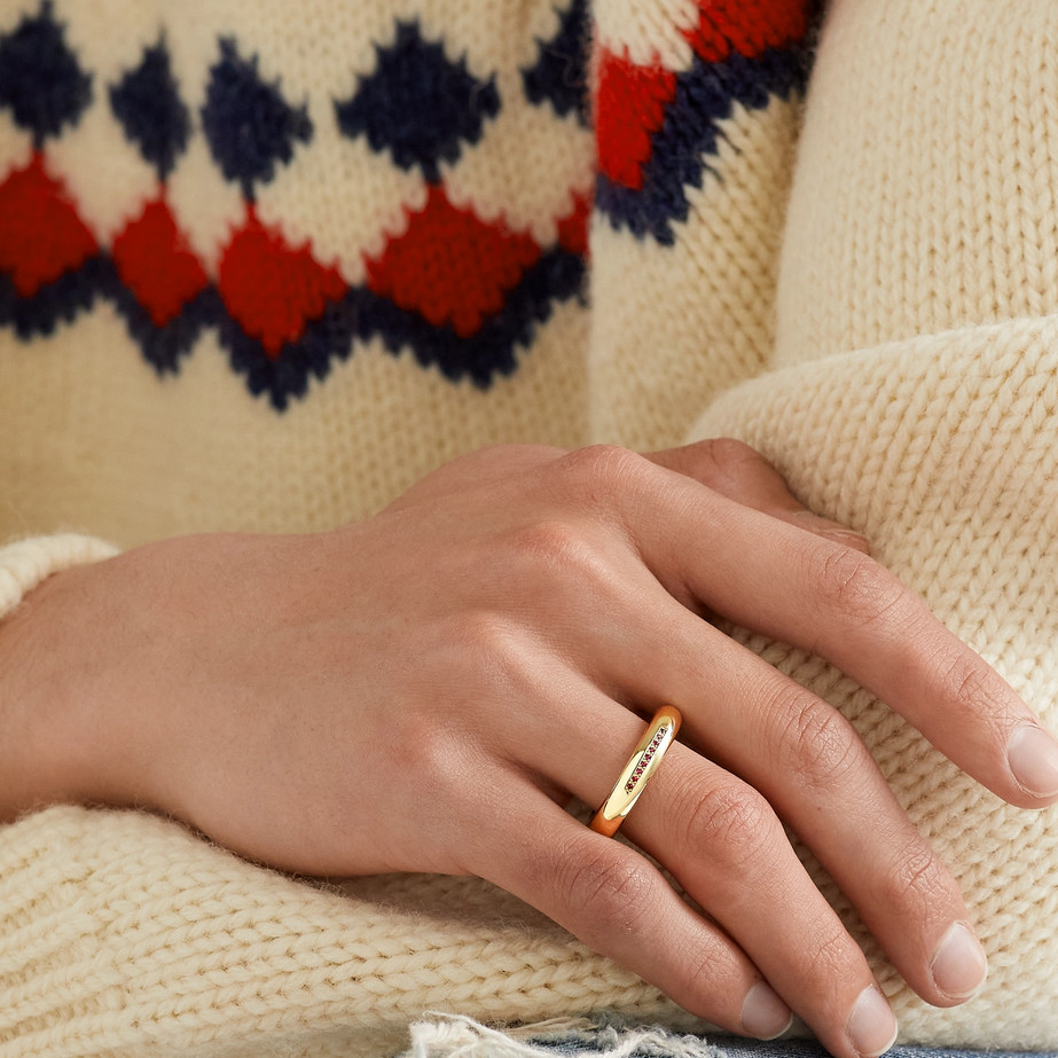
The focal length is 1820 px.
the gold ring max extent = 2.2 cm
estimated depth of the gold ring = 27.6 cm
